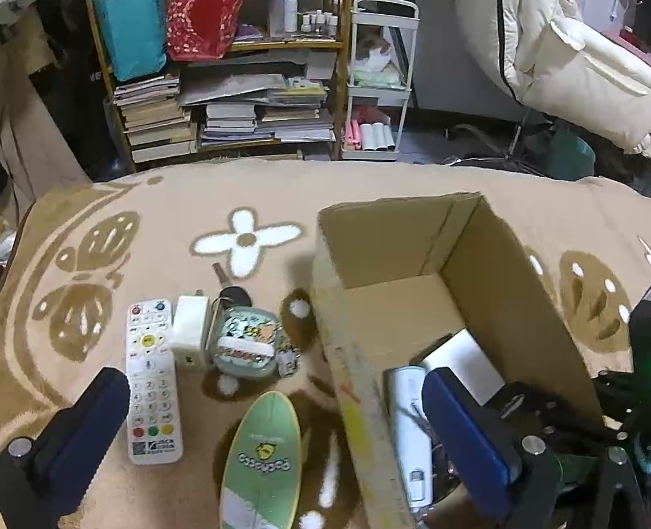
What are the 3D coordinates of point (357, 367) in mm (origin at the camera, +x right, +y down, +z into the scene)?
(19, 58, 194)

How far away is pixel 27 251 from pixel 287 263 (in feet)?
1.182

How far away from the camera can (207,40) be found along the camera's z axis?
711 mm

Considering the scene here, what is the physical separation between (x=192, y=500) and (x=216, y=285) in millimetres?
197

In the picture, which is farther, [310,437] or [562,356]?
[310,437]

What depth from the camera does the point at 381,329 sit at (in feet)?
1.014

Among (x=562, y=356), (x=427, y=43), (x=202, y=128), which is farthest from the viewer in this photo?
(x=427, y=43)

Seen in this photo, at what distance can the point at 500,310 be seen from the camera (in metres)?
0.266

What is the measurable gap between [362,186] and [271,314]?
0.236 metres

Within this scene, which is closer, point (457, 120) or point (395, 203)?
point (395, 203)

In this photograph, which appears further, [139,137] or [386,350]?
[139,137]

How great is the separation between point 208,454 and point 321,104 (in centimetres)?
106.3

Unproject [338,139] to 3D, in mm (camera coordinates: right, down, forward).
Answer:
(52, -411, 1112)

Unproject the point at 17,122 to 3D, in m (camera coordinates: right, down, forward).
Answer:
(-0.805, -0.395, 0.610)

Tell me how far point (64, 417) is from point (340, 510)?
8.69 inches

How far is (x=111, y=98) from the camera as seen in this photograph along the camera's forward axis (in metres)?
0.783

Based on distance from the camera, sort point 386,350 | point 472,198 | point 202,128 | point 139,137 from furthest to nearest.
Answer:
point 202,128 → point 139,137 → point 386,350 → point 472,198

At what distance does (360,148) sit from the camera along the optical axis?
1135 mm

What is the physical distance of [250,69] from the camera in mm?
941

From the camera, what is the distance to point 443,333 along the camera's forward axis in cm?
31.1

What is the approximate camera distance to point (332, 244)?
0.880 feet

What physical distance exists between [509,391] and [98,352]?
358 millimetres

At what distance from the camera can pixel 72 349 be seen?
10.56 inches
